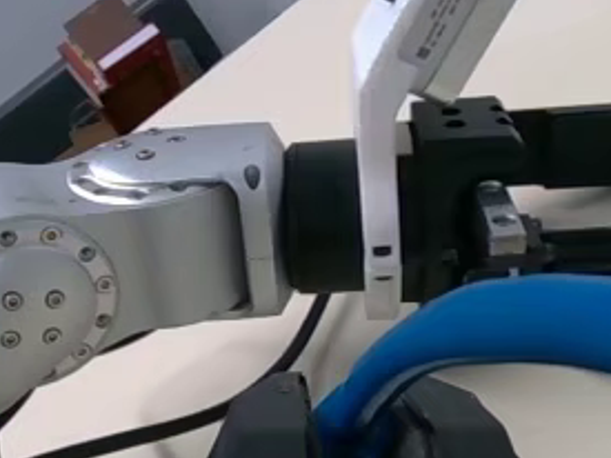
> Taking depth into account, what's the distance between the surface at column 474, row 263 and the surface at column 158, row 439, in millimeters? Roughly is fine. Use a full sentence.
The vector from the surface at column 474, row 263 to the surface at column 158, row 439 has a length of 125 millimeters.
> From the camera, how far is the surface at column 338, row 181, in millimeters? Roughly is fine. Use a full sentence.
Looking through the camera, the surface at column 338, row 181 is about 254 millimeters away.
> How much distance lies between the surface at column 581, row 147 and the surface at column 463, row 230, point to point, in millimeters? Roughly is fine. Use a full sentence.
The distance from the surface at column 581, row 147 to the surface at column 463, row 230 is 58 millimeters.
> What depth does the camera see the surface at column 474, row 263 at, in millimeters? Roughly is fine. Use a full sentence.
The surface at column 474, row 263 has a depth from the camera of 249 millimeters.
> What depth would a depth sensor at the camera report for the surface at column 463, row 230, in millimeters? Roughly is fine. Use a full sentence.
In camera coordinates, the surface at column 463, row 230 has a depth of 252 millimeters.
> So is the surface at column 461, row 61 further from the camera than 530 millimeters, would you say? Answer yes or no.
no
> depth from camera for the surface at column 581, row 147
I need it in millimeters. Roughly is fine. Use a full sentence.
The surface at column 581, row 147 has a depth from the camera of 283 millimeters.
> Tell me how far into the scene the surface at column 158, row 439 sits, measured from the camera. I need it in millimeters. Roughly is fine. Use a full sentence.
Looking through the camera, the surface at column 158, row 439 is about 296 millimeters away.
